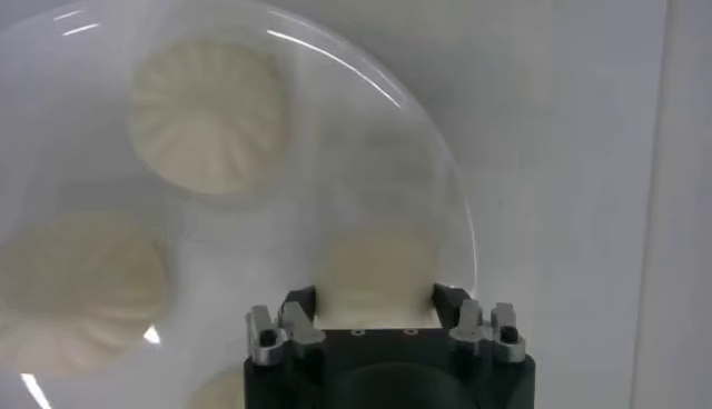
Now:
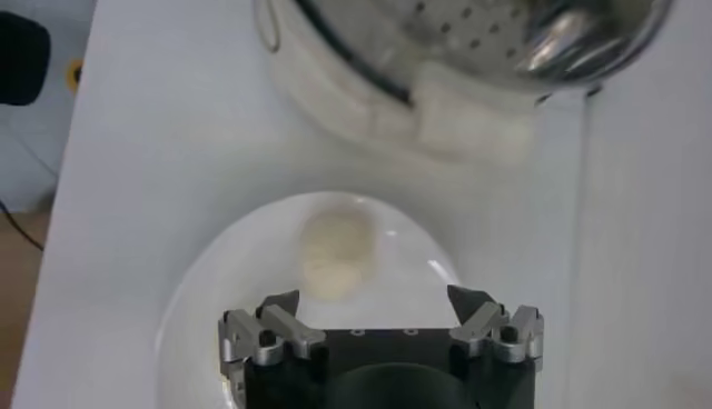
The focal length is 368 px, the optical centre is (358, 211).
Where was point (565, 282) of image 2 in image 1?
[673, 167]
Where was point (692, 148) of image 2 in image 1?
out of view
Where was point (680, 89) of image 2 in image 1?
out of view
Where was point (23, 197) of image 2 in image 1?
out of view
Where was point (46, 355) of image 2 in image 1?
out of view
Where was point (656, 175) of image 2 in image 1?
out of view
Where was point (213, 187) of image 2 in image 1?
out of view
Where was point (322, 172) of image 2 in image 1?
out of view
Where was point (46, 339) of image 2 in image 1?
out of view
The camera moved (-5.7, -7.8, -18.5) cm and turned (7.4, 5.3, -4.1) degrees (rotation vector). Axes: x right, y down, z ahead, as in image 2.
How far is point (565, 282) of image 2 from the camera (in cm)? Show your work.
Match in image 1: (673, 167)
Lens distortion: small
Without the rotation = (673, 167) rotated by (-7.4, -5.3, 4.1) degrees = (618, 236)
Disparity in x = 618 − 565 = 53 px
Pixels from centre = 618 − 358 = 260 px
Depth = (focal length × move right − pixels from centre × move ahead) ÷ disparity = (368 × (-5.7) − 260 × (-18.5)) ÷ 53 = (-2097.6 − (-4810)) ÷ 53 = 2712.4 ÷ 53 = 51.2 cm
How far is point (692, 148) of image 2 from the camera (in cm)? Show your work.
Match in image 1: out of view, so can't triangulate
Estimated depth ≈ 41.8 cm
